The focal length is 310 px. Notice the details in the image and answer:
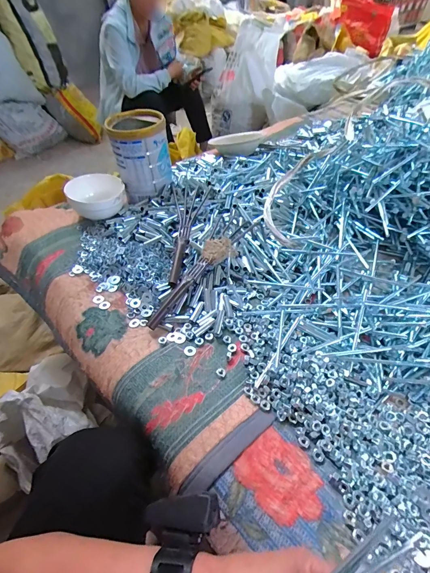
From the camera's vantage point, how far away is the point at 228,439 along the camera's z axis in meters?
0.392

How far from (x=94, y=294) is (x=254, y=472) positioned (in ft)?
1.301

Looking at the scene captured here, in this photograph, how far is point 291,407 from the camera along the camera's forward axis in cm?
42.0

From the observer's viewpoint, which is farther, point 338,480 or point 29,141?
point 29,141

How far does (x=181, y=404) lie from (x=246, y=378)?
10.2 cm

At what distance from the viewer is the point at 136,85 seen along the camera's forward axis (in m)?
1.524

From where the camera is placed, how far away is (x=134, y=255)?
1.971ft

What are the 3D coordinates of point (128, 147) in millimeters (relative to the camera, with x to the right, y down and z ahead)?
(-185, -295, 648)

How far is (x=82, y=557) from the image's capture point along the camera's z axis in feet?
0.917

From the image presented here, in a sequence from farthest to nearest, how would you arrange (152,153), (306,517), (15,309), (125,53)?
(125,53), (15,309), (152,153), (306,517)

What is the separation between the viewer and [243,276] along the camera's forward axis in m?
0.589

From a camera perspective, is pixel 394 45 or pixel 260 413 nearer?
pixel 260 413

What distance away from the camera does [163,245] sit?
62.2cm

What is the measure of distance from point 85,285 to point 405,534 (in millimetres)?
581

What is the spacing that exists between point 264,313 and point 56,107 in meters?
2.344

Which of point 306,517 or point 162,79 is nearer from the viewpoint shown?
point 306,517

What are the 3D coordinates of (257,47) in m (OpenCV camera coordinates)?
(0.216, -1.209, 1.543)

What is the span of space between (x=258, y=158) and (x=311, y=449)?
28.78 inches

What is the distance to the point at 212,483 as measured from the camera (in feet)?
1.181

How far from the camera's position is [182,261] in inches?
22.73

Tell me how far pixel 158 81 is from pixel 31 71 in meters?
1.038

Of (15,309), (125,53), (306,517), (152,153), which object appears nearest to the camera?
(306,517)

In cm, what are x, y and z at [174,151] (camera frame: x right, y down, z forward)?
(-19.1, -63.9, 144.4)
